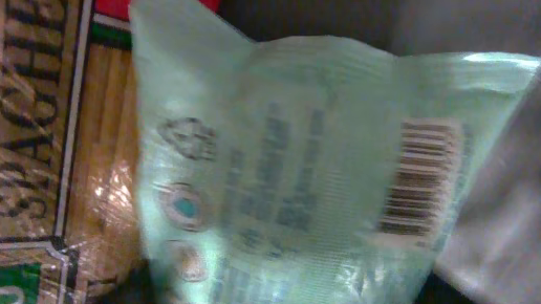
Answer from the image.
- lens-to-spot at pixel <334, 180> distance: 82 millimetres
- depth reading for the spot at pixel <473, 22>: 88 millimetres
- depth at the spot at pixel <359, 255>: 81 millimetres
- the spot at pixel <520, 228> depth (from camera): 109 millimetres
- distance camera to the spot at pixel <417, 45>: 89 millimetres
